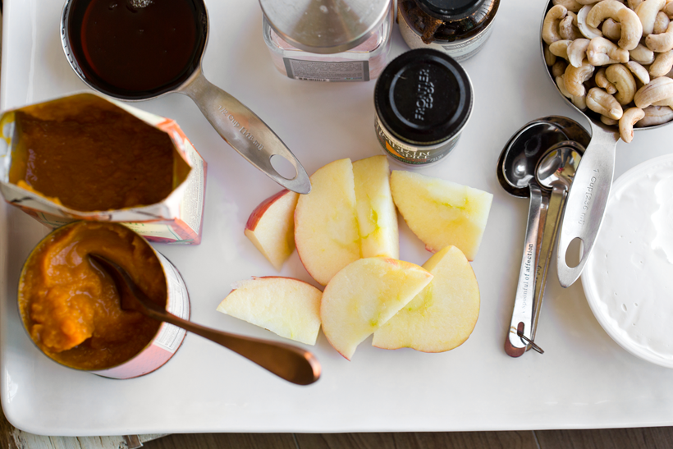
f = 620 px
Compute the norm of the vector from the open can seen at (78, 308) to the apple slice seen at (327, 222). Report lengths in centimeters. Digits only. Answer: 14
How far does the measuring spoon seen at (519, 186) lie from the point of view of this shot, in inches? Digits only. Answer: 14
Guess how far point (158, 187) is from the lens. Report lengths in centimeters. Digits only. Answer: 31
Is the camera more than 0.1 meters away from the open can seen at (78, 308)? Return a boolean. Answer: True
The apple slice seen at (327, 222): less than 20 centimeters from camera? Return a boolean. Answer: False
